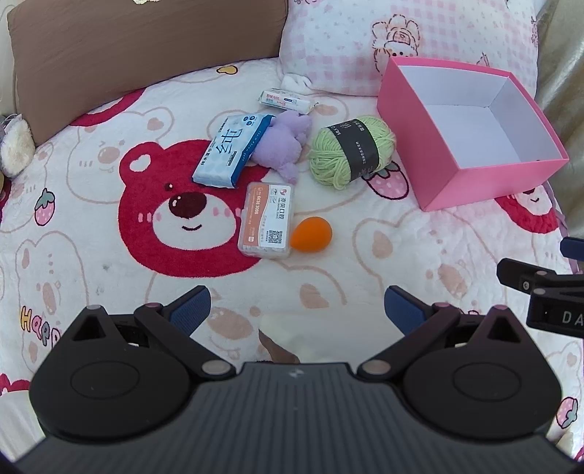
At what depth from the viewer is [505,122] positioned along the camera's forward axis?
0.396 meters

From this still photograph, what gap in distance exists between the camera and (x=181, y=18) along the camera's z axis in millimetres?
330

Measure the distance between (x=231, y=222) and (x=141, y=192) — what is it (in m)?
0.150

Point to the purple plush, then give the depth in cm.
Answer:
[285,140], 35.3 cm

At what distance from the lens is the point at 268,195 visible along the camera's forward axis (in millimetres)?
322

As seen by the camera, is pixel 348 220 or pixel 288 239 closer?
pixel 288 239

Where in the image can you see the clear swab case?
[265,220]

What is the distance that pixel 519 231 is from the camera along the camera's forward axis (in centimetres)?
32.9

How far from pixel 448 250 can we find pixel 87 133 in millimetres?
643

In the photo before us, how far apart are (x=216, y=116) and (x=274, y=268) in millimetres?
262

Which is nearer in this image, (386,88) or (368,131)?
(368,131)

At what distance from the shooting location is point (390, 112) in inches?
14.62

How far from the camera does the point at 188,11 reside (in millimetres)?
322

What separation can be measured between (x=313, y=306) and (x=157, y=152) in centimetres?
32.2

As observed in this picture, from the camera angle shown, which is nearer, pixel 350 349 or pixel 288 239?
pixel 350 349

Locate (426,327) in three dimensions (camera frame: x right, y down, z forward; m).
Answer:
(0.043, 0.034, 0.077)

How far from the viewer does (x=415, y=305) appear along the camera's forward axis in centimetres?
10.6

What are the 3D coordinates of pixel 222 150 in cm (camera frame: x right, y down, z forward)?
(-9.7, -10.0, 34.8)

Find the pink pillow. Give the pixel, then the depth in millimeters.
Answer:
[365,44], 363 millimeters

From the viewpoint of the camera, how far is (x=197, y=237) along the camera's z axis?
328 mm
